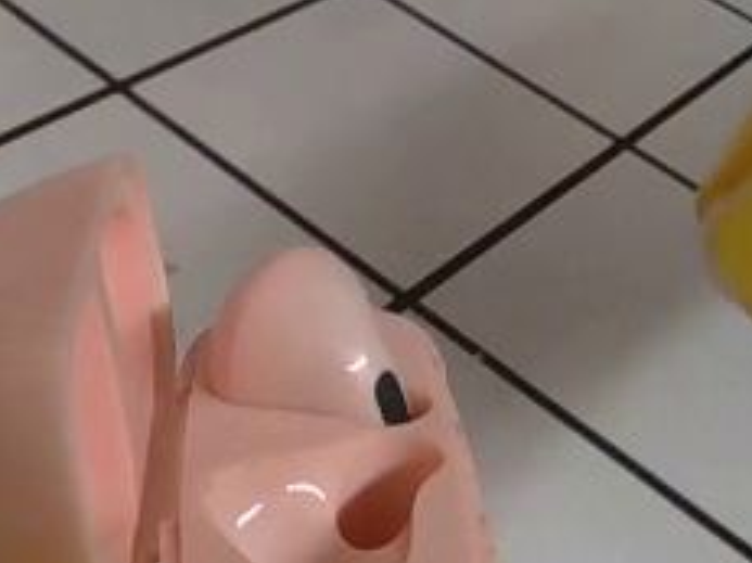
**If a printed copy of the photo were rotated by 180 degrees twice, where would the pink charging case at (66, 476) be, left or right?**
left

**Drag the pink charging case at (66, 476) horizontally toward the nearest side edge of the frame. Which of its sides is at the front, left or right?**
left

